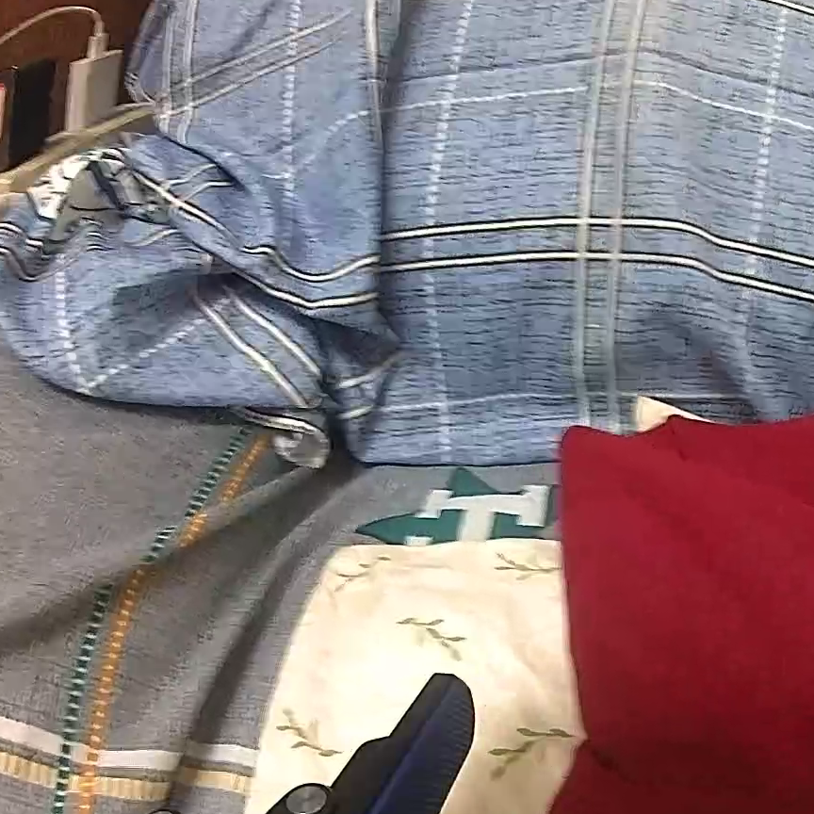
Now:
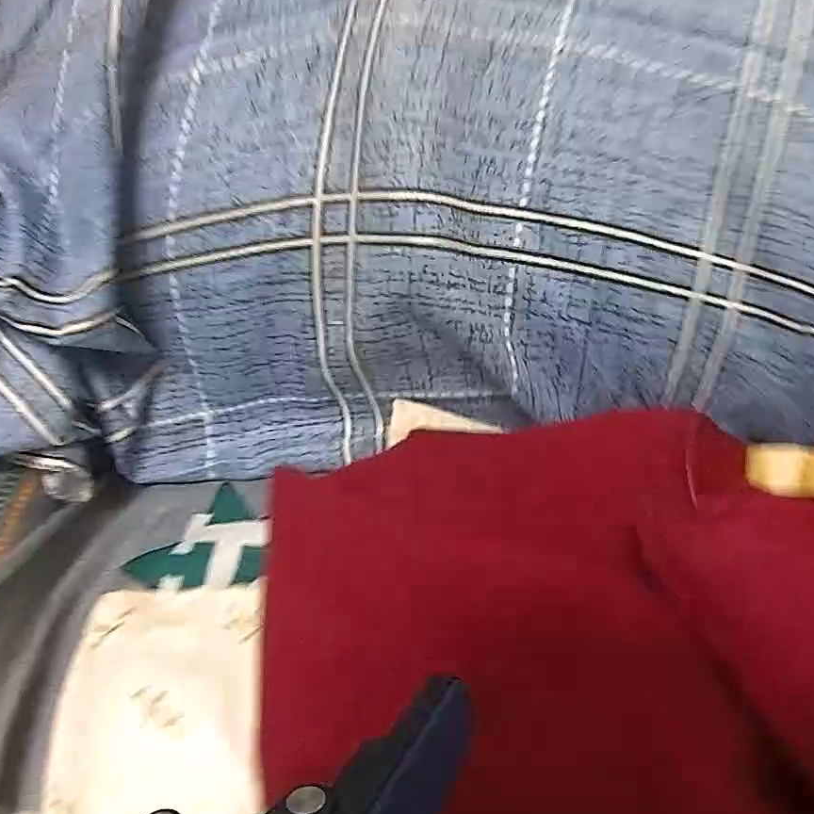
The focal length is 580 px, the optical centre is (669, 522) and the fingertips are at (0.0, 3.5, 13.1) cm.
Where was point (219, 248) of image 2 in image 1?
[481, 253]
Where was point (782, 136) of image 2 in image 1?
out of view
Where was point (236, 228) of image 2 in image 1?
[501, 237]
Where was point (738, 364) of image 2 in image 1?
out of view
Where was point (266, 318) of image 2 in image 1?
[524, 319]
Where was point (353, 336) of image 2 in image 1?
[613, 338]
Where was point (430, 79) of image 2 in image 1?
[677, 134]
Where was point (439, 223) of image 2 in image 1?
[696, 249]
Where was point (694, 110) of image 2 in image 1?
out of view
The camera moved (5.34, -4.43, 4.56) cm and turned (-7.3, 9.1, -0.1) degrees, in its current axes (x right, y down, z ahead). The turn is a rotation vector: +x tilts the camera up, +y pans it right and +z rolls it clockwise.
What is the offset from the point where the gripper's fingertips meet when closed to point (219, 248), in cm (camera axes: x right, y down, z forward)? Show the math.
Same point in image 1: (481, 253)
Lens distortion: too large to triangulate
Depth by eye ≈ 15.3 cm
Right of the camera ≈ -17.3 cm
Down from the camera ≈ -10.5 cm
From the fingertips = (right, down, depth) - fingertips = (-17.3, -10.5, 15.3) - (0.0, 3.5, 13.1) = (-17.3, -14.0, 2.2) cm
Between the fingers? no
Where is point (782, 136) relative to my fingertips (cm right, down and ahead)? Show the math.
Same point in image 1: out of view, so can't triangulate
Depth by eye ≈ 18.2 cm
Right of the camera ≈ 4.3 cm
Down from the camera ≈ -14.7 cm
From the fingertips = (right, down, depth) - fingertips = (4.3, -14.7, 18.2) - (0.0, 3.5, 13.1) = (4.3, -18.2, 5.1) cm
Between the fingers? no
